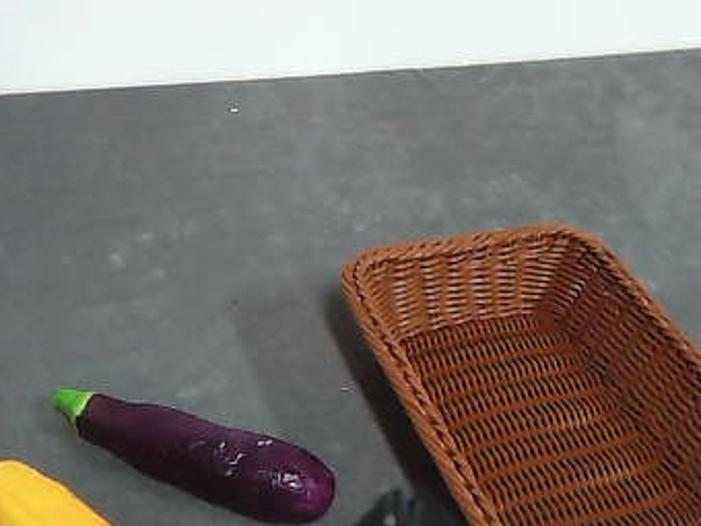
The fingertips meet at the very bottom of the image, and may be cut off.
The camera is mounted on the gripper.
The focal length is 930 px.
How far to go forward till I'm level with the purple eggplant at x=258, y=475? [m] 0.316 metres
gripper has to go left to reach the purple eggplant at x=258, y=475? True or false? true
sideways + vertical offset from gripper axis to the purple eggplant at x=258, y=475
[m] left: 0.077 metres and down: 0.169 metres
